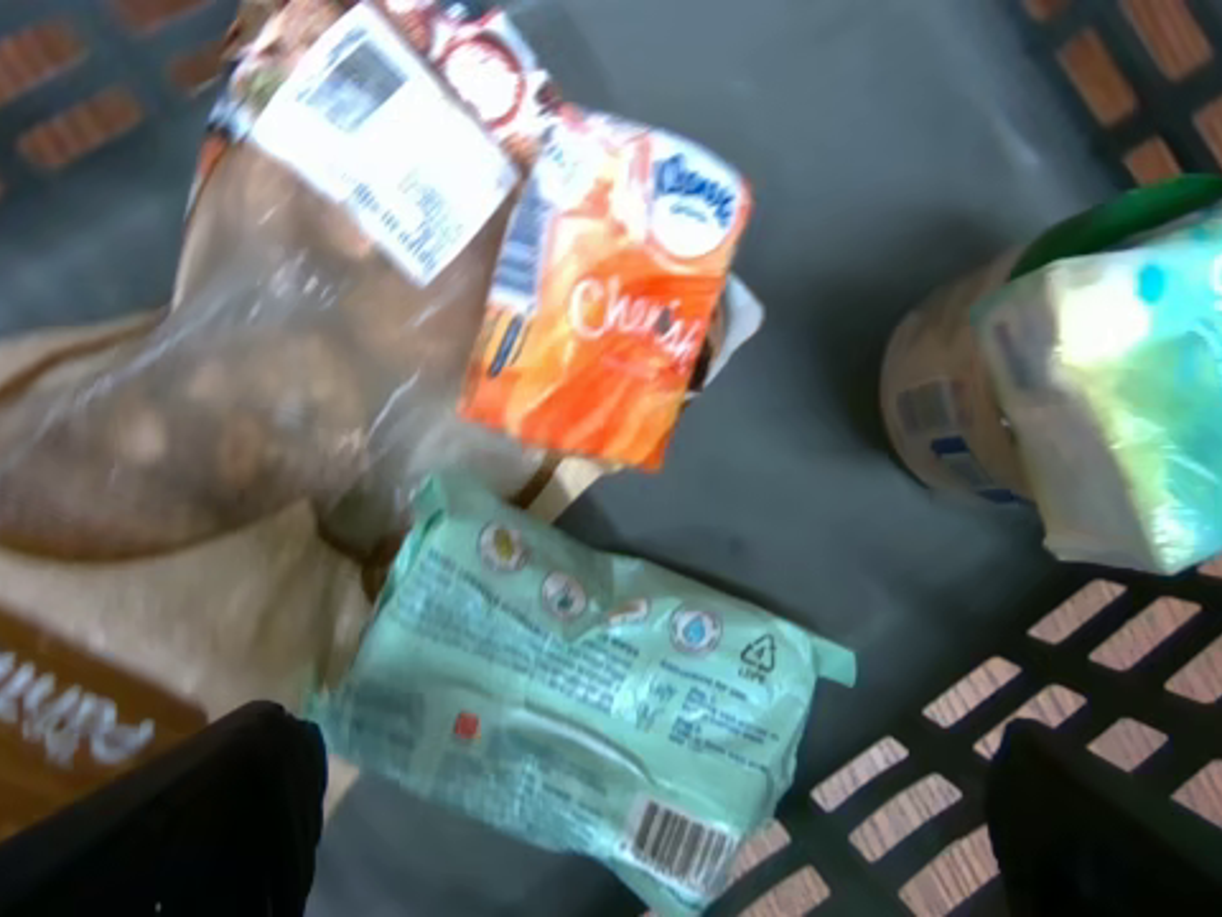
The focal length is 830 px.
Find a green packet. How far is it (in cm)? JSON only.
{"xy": [591, 676], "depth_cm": 19.7}
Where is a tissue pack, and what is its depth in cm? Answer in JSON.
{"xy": [1218, 357], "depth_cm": 13.0}
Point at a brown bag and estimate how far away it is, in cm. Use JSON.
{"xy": [110, 485], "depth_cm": 17.5}
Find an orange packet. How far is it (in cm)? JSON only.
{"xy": [604, 304], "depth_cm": 17.7}
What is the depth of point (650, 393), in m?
0.19
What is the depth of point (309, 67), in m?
0.17
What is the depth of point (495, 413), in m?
0.18
